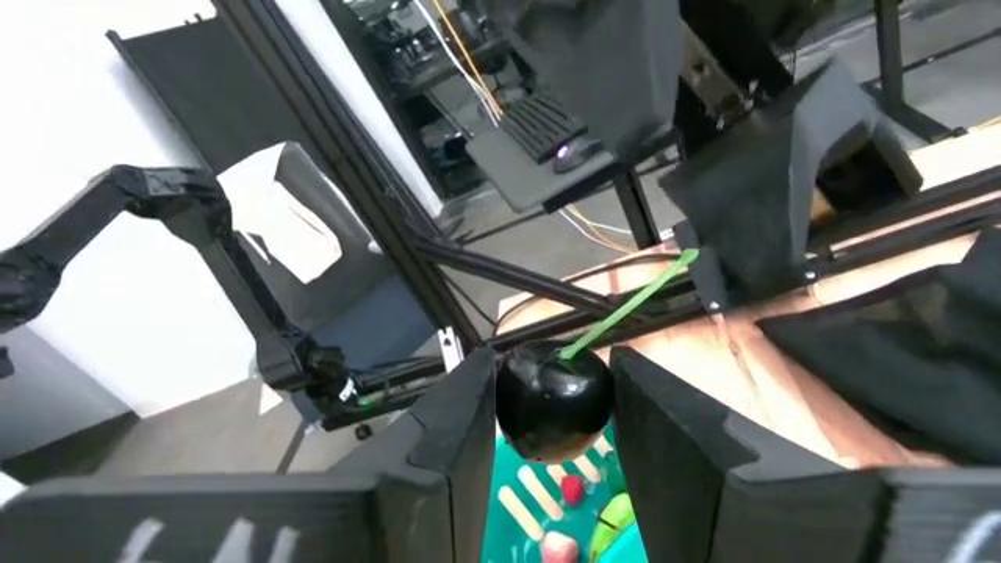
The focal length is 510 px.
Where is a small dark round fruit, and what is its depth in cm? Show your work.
Pixel: (554, 391)
Edge pixels: (554, 341), (554, 462)
Size in the image = 462 - 341 = 121 px
True size ≈ 2.4 cm
Distance from the camera = focal length * true size / size in the image = 510 * 2.4 / 121 = 10.1 cm
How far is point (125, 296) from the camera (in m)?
2.928
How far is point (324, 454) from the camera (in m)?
2.206
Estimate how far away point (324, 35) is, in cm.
323.4
